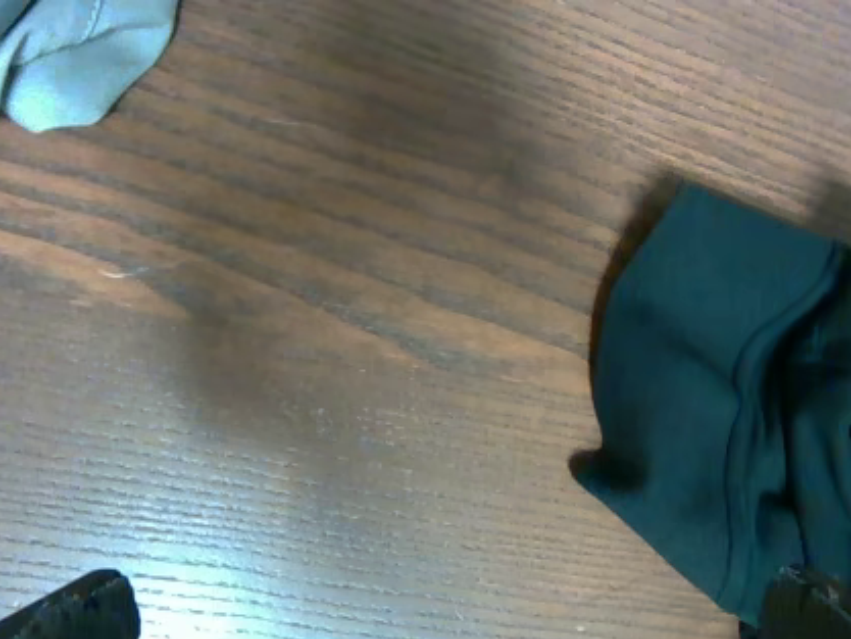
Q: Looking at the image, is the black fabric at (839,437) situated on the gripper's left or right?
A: Right
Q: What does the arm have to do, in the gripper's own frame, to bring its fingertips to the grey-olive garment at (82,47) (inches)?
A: Left 4 in, up 3 in, forward 6 in
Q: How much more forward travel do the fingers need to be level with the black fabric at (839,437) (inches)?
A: 5 in
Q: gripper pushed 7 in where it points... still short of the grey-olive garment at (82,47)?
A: No
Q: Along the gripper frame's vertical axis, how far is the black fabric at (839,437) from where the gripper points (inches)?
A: Down 2 in
